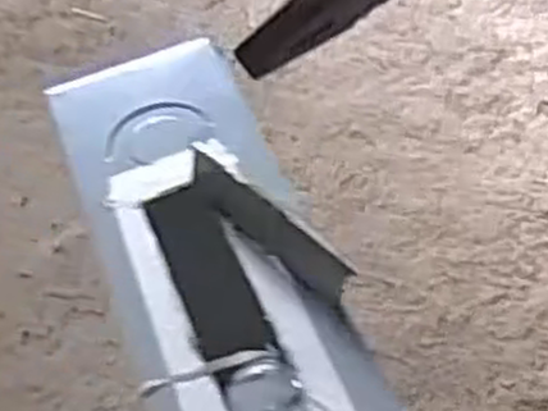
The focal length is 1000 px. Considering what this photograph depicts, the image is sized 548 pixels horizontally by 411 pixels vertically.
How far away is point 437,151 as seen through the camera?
80.6 cm

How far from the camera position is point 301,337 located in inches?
14.34

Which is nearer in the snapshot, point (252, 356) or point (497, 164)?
point (252, 356)

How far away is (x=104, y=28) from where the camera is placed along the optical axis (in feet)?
3.069

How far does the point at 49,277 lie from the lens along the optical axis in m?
0.777

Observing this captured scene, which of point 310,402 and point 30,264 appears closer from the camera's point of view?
point 310,402

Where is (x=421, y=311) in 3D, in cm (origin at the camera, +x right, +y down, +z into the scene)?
(10.7, 7.7, 71.3)

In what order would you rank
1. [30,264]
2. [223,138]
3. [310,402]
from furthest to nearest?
1. [30,264]
2. [223,138]
3. [310,402]

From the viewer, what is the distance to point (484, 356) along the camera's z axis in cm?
68.5

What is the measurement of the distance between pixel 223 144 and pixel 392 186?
0.376m

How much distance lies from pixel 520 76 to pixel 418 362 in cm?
29.3

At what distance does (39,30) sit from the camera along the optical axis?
94.5 centimetres

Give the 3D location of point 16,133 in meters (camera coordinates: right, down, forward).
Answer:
(-0.210, -0.059, 0.868)

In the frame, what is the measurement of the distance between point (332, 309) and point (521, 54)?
556 millimetres

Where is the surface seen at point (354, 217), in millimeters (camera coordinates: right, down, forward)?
(62, 9, 772)

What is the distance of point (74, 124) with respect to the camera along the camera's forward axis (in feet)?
1.473

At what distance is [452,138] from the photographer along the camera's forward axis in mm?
812

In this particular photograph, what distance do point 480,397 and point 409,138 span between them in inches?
9.50

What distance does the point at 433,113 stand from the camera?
0.830 m

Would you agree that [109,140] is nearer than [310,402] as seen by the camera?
No

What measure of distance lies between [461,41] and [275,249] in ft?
1.758

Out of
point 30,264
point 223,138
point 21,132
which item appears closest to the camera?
point 223,138

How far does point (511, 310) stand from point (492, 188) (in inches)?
4.45
